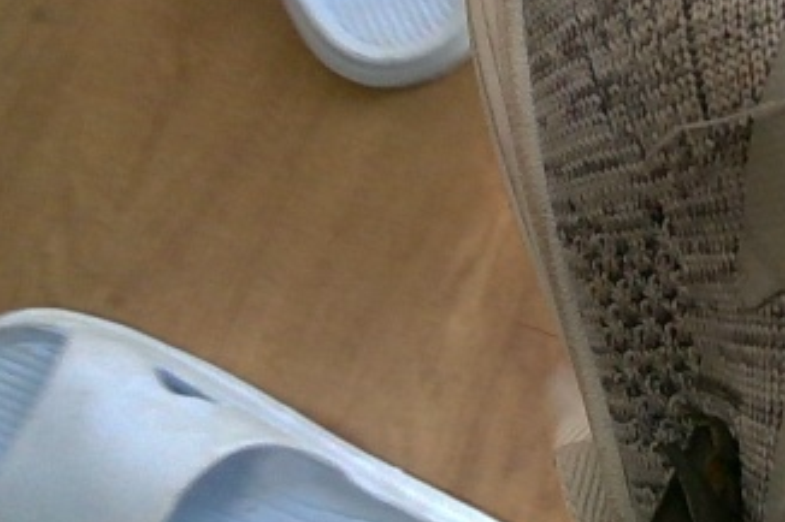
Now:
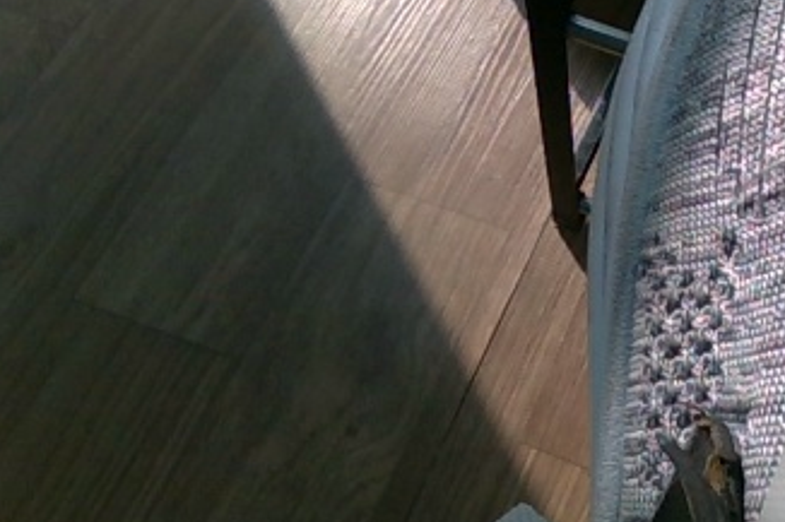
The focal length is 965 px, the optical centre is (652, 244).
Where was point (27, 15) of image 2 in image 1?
out of view
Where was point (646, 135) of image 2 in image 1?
moved
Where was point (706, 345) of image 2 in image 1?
moved
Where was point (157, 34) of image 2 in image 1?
out of view
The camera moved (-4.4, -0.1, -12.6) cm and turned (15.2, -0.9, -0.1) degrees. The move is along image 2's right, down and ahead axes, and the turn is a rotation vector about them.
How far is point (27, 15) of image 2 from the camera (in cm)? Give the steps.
Same point in image 1: out of view, so can't triangulate
Depth ≈ 65.4 cm
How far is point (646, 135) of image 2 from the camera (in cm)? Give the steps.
Same point in image 1: it moved, so can't triangulate
Depth ≈ 11.4 cm
